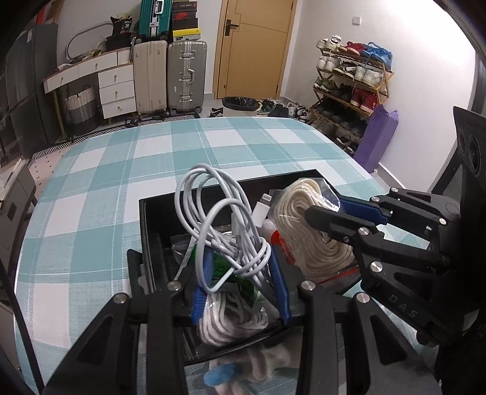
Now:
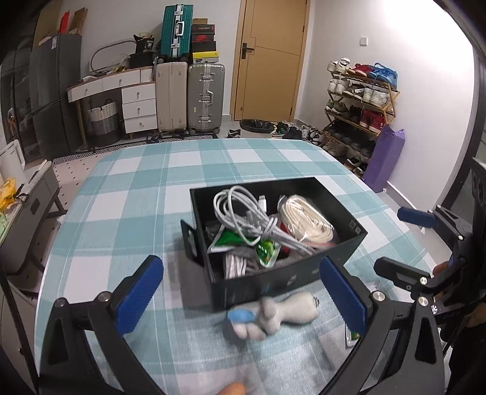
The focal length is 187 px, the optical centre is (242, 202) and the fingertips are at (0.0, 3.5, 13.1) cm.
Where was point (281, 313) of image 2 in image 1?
[274, 363]
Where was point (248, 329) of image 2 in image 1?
[232, 388]
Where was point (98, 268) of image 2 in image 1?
[57, 298]
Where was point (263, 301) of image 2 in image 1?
[250, 353]
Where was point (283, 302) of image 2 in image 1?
[276, 346]
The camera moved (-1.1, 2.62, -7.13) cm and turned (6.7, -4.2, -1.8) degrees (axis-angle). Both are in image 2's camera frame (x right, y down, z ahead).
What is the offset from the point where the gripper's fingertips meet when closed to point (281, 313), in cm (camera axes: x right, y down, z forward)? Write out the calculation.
In image 1: (274, 363)
Lens distortion: too large to triangulate
Estimated depth ≈ 15.5 cm
Right of the camera ≈ 3.8 cm
Down from the camera ≈ 10.8 cm
Offset = (right, down, depth) - fingertips = (3.8, 10.8, 15.5) - (0.0, 3.5, 13.1) = (3.8, 7.3, 2.4) cm
Would closing now pinch that exact spot? no
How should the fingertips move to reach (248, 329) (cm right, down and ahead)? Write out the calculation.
In image 1: (232, 388)
Lens distortion: too large to triangulate
Estimated depth ≈ 13.5 cm
Right of the camera ≈ 0.6 cm
Down from the camera ≈ 11.1 cm
Offset = (right, down, depth) - fingertips = (0.6, 11.1, 13.5) - (0.0, 3.5, 13.1) = (0.6, 7.6, 0.4) cm
Would closing now pinch that exact spot? no
